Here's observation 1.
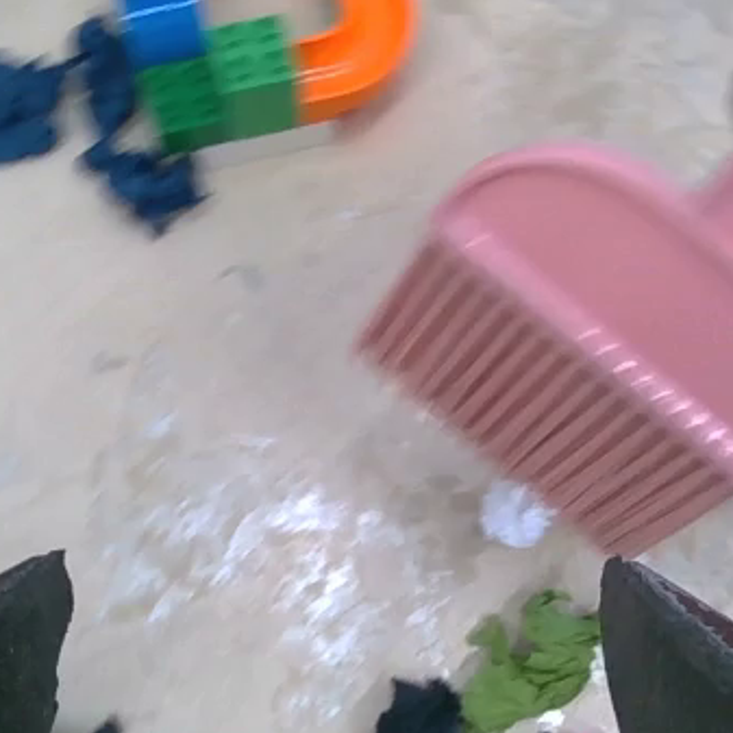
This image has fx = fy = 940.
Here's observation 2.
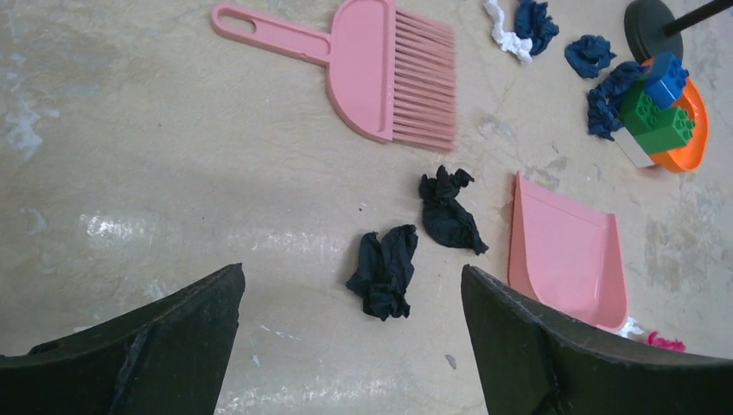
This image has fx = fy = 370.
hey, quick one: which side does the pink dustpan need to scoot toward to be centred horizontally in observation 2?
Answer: Left.
